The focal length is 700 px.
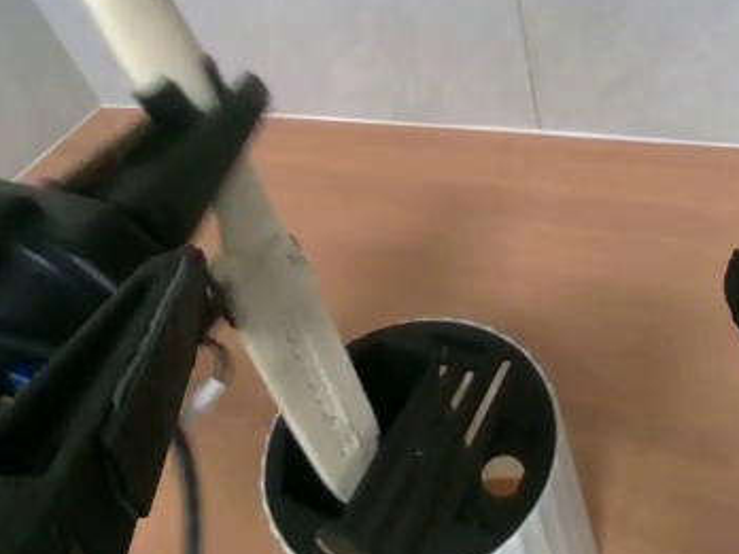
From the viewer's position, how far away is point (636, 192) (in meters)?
0.703

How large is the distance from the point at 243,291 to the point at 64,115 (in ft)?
3.225

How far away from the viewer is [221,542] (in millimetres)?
563

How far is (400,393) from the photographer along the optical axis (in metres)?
0.367

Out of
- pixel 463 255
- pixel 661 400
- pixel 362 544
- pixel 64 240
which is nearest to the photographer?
pixel 64 240

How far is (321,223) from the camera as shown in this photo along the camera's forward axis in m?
0.836

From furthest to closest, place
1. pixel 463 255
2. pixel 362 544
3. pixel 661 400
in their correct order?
pixel 463 255, pixel 661 400, pixel 362 544

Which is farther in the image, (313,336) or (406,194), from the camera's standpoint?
(406,194)

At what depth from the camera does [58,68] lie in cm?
110.5

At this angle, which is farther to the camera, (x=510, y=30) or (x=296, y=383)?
(x=510, y=30)

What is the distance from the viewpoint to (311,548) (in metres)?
0.316

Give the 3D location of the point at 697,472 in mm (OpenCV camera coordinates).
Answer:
(237, 142, 480)

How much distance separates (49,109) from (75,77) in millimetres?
67

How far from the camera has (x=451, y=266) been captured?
72.4 cm

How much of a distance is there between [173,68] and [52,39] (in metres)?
0.968

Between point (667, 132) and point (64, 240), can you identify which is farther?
point (667, 132)

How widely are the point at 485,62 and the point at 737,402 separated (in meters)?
0.451

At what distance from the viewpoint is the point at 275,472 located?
0.338 m

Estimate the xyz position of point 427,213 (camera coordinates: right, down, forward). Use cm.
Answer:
(6.8, -7.3, 79.8)

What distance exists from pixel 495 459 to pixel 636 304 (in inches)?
13.21

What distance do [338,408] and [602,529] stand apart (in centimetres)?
25.6

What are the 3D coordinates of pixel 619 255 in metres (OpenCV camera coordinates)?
(0.244, -0.021, 0.660)

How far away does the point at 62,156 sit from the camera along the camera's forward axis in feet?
3.640
